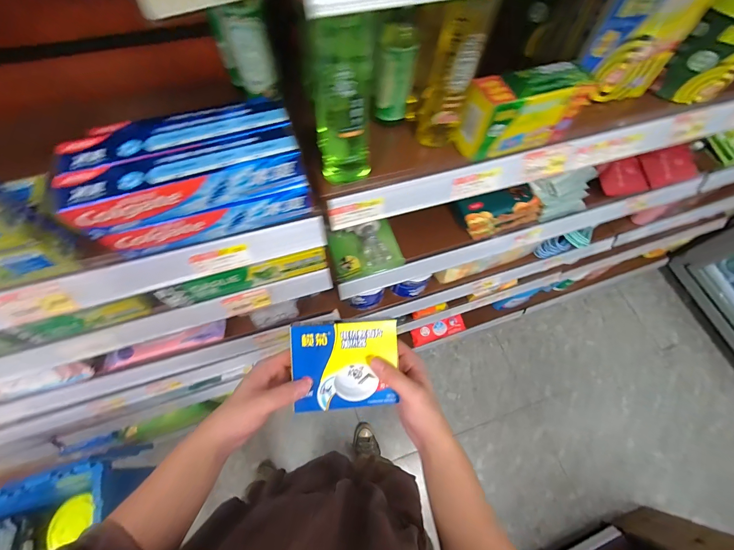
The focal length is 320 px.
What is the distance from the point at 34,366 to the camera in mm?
476

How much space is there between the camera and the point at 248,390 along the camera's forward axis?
369 millimetres

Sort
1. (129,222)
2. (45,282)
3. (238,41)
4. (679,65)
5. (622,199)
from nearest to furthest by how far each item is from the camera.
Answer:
(129,222), (45,282), (238,41), (679,65), (622,199)

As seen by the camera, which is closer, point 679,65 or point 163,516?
point 163,516

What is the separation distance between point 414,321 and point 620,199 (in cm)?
69.0

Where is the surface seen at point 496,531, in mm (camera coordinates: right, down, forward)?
(147, 292, 361)

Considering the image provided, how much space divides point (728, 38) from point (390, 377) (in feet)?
1.927

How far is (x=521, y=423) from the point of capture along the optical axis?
161.5cm

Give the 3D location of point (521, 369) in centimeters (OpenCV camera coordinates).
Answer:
(85.1, 52.2, 174.7)

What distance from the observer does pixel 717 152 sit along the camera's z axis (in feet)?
2.564

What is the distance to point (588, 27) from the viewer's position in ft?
1.195

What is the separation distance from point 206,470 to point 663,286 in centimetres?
255.7

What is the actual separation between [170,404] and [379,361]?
1.052 metres

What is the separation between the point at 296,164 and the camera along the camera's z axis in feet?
1.021

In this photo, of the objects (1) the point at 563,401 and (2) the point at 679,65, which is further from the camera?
(1) the point at 563,401

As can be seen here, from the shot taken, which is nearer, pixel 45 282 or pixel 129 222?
pixel 129 222

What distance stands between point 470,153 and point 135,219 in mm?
366

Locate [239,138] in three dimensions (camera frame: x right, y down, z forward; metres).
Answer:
(-0.121, -0.130, 0.301)

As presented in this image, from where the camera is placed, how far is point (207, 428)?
1.180 feet

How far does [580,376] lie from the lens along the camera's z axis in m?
1.779

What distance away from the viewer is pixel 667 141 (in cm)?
45.8

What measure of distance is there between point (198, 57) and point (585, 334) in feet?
7.111

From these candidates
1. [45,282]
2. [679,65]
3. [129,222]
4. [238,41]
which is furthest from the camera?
[679,65]
